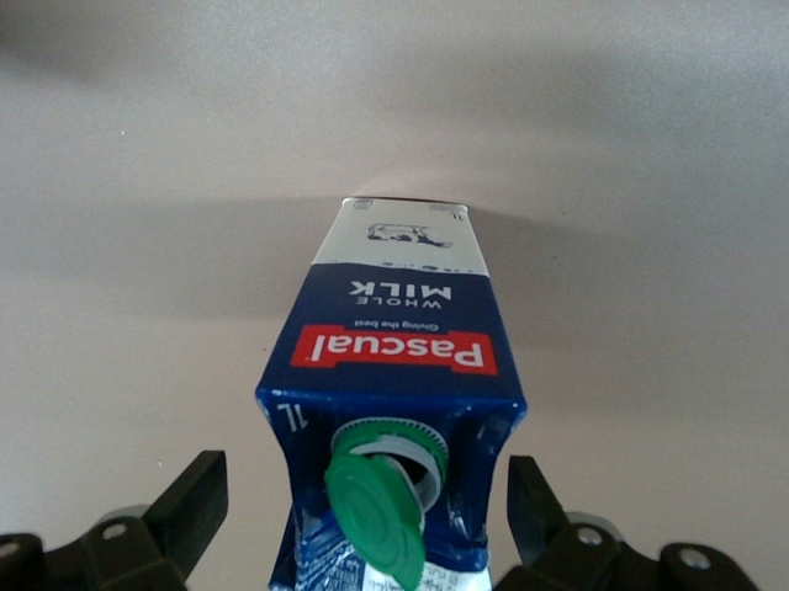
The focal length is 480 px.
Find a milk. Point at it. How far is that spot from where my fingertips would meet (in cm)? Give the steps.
Where the fingertips would meet: pixel (368, 481), depth: about 16.4 cm
Milk: pixel (392, 406), depth: about 11.9 cm
Ahead = object depth - fingertip depth = 11.9 - 16.4 = -4.5 cm
Right of the fingertips: about 0.9 cm
Down from the fingertips: about -3.6 cm
Distance = sqrt(ahead^2 + right^2 + down^2) = sqrt((-4.5)^2 + 0.9^2 + (-3.6)^2) = 5.8 cm
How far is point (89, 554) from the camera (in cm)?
9.7
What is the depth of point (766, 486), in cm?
39.1
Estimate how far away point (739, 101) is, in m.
0.26
